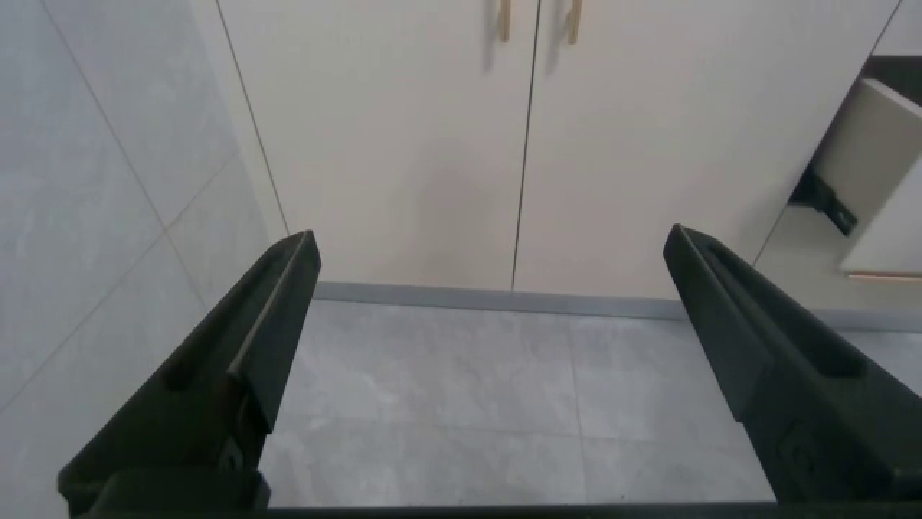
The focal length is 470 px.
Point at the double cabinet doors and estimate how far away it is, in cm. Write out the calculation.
Location: (432, 144)
Opposite edges: (265, 149), (814, 149)
Size in pixels = 814 - 265 = 549 px
Actual size ≈ 79.5 cm
Distance = focal length × actual size / size in pixels = 470 × 79.5 / 549 = 68.1 cm
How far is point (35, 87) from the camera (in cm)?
37.5
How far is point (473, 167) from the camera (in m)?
0.71
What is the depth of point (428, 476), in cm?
75.0
